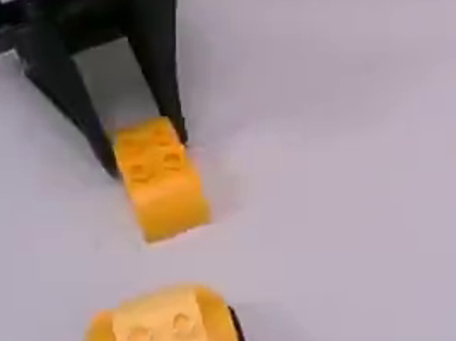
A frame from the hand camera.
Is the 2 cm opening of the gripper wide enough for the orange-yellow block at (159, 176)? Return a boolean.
False
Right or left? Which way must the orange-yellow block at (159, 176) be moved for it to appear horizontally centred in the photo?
Right.
